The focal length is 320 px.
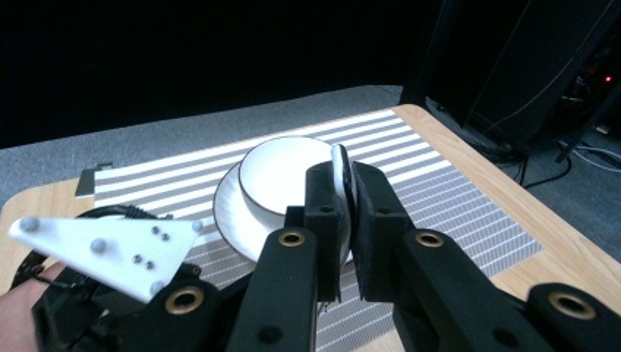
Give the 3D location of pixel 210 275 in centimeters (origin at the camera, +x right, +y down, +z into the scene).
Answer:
(-9.6, 9.6, 30.7)

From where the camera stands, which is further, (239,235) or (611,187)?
(611,187)

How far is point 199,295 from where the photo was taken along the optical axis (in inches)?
2.22

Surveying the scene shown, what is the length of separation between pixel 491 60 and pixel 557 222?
1084 millimetres

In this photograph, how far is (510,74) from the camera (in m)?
1.208

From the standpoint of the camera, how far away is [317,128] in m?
0.497

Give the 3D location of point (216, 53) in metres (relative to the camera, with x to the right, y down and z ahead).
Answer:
(-0.339, -0.439, 1.145)

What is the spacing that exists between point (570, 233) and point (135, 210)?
462 mm

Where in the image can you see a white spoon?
[340, 176]

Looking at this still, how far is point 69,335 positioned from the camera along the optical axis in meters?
0.173

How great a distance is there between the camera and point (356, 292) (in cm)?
30.5

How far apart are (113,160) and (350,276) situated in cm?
132.0

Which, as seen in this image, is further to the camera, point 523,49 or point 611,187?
point 611,187

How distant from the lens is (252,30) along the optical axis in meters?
1.138

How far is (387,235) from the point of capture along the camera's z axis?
76 millimetres

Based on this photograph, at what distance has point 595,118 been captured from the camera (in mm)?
1163

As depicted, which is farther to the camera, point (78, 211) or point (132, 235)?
point (78, 211)

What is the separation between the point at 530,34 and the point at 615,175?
89.2cm
